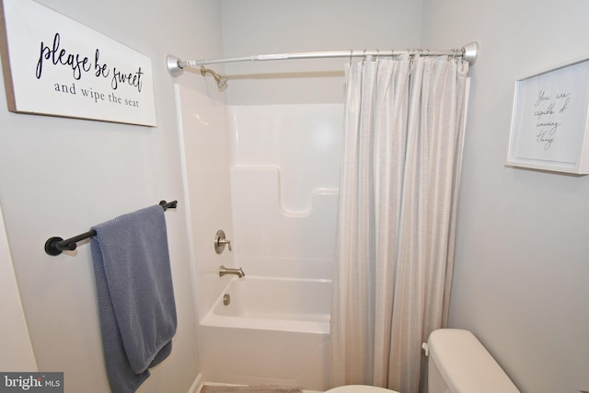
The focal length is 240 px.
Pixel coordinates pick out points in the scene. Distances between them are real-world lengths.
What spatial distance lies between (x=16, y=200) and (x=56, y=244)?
155mm

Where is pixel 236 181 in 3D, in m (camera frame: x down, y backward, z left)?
(-0.13, -2.10, 0.50)

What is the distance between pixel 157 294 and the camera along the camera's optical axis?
1.10m

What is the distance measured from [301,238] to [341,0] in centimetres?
189

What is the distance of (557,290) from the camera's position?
2.41 feet

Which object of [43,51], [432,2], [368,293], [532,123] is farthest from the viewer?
[432,2]

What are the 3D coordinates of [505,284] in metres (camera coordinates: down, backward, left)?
(0.34, -0.94, -0.82)

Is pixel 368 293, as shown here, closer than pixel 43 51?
No

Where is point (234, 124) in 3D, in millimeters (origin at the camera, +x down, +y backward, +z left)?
(-612, -2068, 514)

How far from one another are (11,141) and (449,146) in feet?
5.20

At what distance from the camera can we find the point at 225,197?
2.01 metres

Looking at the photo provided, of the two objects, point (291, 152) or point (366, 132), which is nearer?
point (366, 132)

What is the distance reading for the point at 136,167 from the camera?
1.05m

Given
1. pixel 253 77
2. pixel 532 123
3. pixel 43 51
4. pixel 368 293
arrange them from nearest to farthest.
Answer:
1. pixel 43 51
2. pixel 532 123
3. pixel 368 293
4. pixel 253 77

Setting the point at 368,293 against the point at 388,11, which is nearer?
the point at 368,293

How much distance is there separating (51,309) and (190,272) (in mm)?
779

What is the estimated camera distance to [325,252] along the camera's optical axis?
2.11m

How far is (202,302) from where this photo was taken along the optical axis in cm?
157

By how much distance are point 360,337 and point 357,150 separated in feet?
3.44

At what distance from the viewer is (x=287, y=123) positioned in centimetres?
202

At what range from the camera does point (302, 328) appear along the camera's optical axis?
1.46 m

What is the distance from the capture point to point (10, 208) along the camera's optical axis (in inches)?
24.9

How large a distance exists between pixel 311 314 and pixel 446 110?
6.12 feet
